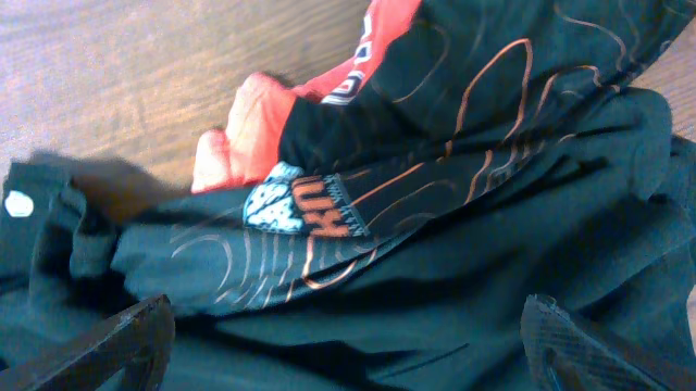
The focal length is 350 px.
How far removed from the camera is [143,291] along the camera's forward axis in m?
0.229

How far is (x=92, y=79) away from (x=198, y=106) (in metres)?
0.099

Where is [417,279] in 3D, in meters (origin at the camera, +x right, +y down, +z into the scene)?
(0.043, 0.051, 0.208)

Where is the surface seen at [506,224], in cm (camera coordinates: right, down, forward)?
(9.5, 1.8, 20.7)

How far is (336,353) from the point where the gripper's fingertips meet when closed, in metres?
0.132

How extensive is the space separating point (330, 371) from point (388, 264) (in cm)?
7.4

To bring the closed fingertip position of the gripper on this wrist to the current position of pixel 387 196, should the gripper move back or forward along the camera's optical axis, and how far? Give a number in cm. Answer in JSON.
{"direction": "forward", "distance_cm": 8.9}

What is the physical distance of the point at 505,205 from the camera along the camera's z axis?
21.0cm

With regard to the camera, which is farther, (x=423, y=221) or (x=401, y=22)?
(x=401, y=22)

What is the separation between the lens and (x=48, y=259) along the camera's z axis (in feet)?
0.768

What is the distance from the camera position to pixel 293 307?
20.8 cm

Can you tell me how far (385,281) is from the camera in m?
0.211

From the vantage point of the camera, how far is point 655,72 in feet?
0.755

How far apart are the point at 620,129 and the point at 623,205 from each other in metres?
0.046

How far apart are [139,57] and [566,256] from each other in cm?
34.0

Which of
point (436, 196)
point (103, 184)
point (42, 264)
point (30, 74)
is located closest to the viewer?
point (436, 196)

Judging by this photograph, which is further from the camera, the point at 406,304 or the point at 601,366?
the point at 406,304

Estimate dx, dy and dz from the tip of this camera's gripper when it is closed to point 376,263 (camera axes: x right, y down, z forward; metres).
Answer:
(0.019, 0.006, 0.114)

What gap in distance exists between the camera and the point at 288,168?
21.8 centimetres

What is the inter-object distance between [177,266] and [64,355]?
16.0cm

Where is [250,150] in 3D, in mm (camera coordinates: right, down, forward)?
(-63, -29, 236)

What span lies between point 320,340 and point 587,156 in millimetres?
195

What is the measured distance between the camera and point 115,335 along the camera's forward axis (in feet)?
0.236

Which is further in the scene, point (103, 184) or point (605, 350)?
point (103, 184)

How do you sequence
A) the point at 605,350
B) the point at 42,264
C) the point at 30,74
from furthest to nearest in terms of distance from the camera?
the point at 30,74 → the point at 42,264 → the point at 605,350

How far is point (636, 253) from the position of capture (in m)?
0.193

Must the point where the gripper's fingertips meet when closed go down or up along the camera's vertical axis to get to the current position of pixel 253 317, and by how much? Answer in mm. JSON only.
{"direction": "down", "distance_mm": 40}
